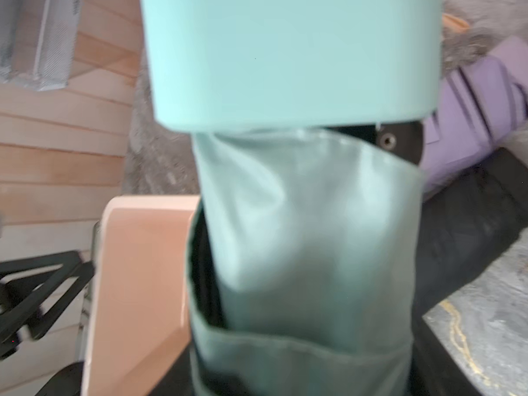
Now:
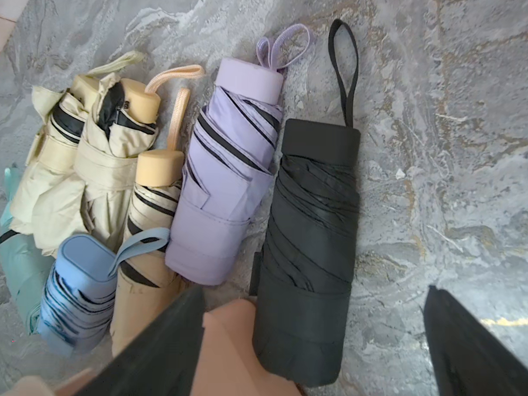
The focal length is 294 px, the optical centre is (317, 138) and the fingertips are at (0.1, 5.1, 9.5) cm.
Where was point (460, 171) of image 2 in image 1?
out of view
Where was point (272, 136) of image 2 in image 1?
[519, 126]
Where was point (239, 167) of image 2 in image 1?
[482, 134]
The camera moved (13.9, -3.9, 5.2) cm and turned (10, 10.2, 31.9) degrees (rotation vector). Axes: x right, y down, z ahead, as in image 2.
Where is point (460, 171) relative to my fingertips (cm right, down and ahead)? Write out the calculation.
Same point in image 1: out of view, so can't triangulate
Estimated depth ≈ 17.8 cm
Right of the camera ≈ 8.8 cm
Down from the camera ≈ 1.9 cm
From the fingertips = (right, down, depth) - fingertips = (8.8, 1.9, 17.8) - (0.1, 5.1, 9.5) = (8.7, -3.2, 8.3) cm
Would the fingertips close on that exact spot? no
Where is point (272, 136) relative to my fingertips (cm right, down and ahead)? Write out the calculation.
Same point in image 1: (519, 126)
Lens distortion: small
With the camera's turn undone = (519, 126) rotated by (-10, -10.2, -31.9) degrees = (430, 93)
Parallax in x = 430 - 272 = 158 px
Pixels from centre = 430 - 317 = 113 px
Depth = (focal length * move right - pixels from centre * move ahead) / parallax = (294 * 13.9 - 113 * 5.2) / 158 = (4086.6 - 587.6) / 158 = 3499 / 158 = 22.1 cm
Right of the camera = (x - centre x) * depth / focal length = (272 - 317) * 22.1 / 294 = -3.4 cm
Down from the camera = (y - centre y) * depth / focal length = (136 - 138) * 22.1 / 294 = -0.2 cm
From the fingertips = (right, down, depth) - fingertips = (-3.4, -0.2, 22.1) - (0.1, 5.1, 9.5) = (-3.5, -5.3, 12.6) cm
Would the fingertips close on that exact spot? no
